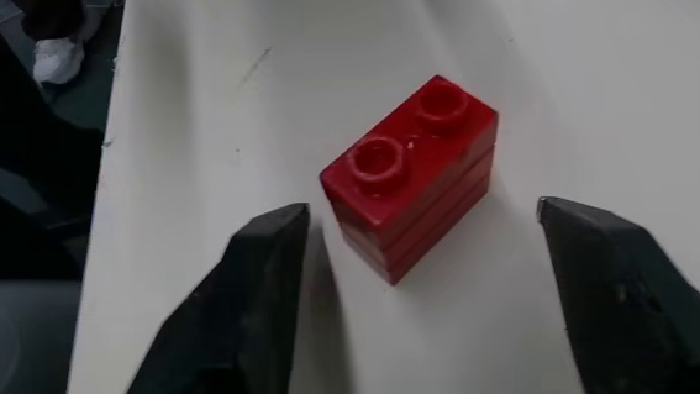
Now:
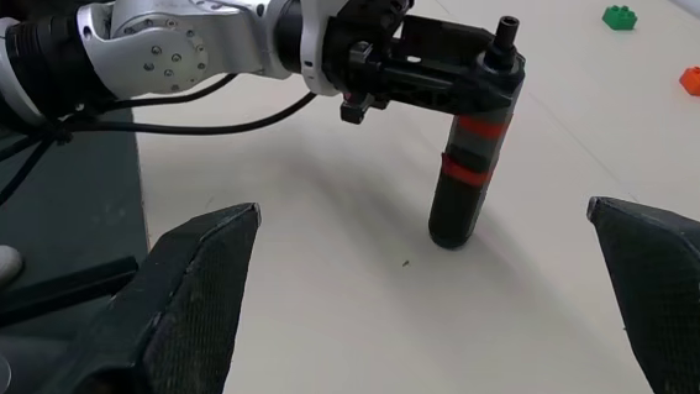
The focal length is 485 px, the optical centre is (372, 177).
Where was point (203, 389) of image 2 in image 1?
on the gripper
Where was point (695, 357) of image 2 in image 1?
on the gripper
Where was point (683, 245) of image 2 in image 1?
on the gripper
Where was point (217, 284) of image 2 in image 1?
on the gripper
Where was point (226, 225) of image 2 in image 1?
on the gripper
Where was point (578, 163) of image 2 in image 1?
out of view
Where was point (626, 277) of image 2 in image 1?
on the gripper
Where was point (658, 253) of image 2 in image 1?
on the gripper
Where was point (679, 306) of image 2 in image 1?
on the gripper
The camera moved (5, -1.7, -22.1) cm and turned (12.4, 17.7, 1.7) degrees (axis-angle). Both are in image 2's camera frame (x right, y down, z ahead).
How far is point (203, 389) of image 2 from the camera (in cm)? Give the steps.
In image 1: it moves with the camera, so can't triangulate
Estimated depth ≈ 7.2 cm
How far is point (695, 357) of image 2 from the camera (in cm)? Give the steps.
In image 1: it moves with the camera, so can't triangulate
Estimated depth ≈ 6.9 cm
